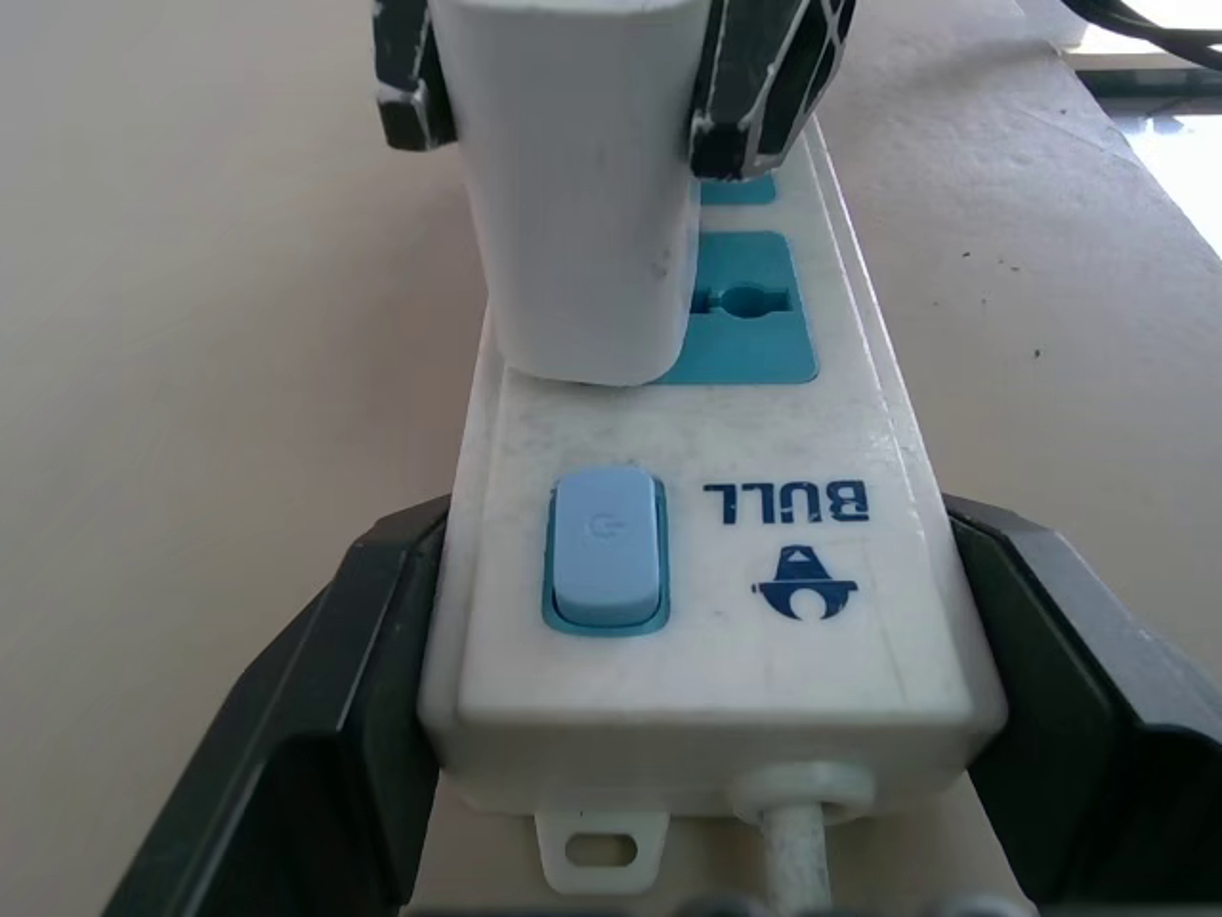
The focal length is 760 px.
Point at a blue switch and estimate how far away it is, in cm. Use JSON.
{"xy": [608, 516], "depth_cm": 8.1}
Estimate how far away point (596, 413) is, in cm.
9.5
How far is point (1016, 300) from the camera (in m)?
0.15
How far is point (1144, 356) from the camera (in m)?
0.14
